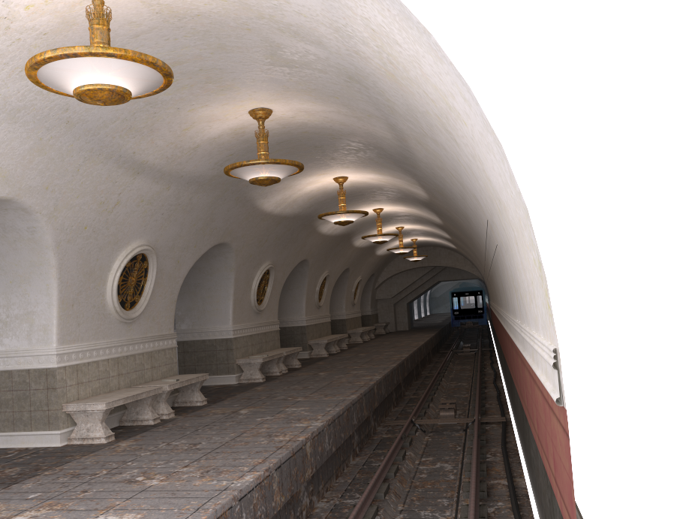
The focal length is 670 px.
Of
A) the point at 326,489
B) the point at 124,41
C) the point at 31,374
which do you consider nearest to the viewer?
the point at 124,41

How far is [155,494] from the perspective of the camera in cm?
563

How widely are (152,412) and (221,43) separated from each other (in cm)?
557

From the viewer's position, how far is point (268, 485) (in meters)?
6.29

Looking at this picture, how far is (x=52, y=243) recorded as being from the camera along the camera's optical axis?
26.0 ft

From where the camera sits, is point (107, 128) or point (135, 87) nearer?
point (135, 87)

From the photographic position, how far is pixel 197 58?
654 cm

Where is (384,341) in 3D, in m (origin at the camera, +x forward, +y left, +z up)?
(25.78, -1.50, -3.17)

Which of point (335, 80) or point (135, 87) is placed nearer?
point (135, 87)

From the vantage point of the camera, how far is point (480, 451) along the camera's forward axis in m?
10.4

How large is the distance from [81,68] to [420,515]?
6.36 meters

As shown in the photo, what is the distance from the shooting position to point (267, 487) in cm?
626

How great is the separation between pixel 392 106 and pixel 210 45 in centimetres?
181

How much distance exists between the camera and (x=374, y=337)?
28.6m

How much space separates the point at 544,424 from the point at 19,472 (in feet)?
17.9

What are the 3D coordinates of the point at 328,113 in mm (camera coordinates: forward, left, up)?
(8322, 220, 1825)

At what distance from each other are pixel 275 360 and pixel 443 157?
9.49m

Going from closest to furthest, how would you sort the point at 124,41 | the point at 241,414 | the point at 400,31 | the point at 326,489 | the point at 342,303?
the point at 400,31 → the point at 124,41 → the point at 326,489 → the point at 241,414 → the point at 342,303

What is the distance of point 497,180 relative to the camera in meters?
3.94

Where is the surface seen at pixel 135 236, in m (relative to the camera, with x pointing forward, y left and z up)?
(9.63, 3.05, 0.33)

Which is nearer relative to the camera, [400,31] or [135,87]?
[400,31]

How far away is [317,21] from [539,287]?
2725mm

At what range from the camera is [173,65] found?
21.8ft
